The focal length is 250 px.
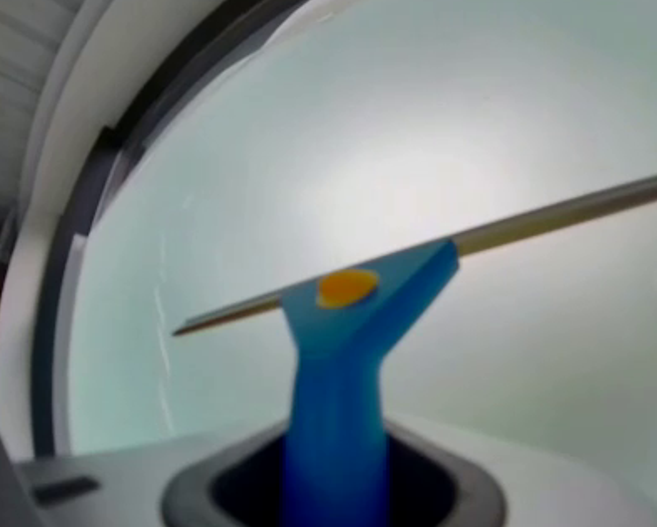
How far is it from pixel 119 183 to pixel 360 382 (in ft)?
4.125

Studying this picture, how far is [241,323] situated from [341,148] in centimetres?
14.1

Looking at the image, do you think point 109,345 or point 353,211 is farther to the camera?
point 109,345

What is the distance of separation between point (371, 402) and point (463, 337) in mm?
52

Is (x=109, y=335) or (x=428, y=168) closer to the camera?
(x=428, y=168)

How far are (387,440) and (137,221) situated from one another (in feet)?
1.547

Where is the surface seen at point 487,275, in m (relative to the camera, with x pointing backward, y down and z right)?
(-0.101, 0.004, 0.071)

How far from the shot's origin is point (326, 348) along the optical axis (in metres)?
0.085

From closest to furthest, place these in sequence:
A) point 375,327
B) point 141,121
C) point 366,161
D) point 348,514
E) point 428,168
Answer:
point 348,514 < point 375,327 < point 428,168 < point 366,161 < point 141,121

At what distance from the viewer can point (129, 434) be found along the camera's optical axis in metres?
0.221

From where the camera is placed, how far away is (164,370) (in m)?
0.205

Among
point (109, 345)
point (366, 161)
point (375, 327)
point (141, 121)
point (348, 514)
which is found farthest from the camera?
point (141, 121)

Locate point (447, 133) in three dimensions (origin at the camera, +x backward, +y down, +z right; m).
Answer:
(-0.133, -0.077, 0.069)

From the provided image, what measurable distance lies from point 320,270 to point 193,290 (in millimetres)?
135

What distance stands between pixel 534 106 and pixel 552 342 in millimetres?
130

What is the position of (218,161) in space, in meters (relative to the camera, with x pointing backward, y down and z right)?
(-0.261, -0.115, -0.122)

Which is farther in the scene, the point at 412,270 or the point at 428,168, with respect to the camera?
the point at 428,168

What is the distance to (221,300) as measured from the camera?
186 millimetres

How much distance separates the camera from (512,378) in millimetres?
83

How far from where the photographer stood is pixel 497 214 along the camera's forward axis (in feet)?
0.350

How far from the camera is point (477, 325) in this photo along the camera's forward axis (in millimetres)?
97

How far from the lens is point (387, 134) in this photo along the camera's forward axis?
0.503ft

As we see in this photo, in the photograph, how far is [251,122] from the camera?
0.823ft
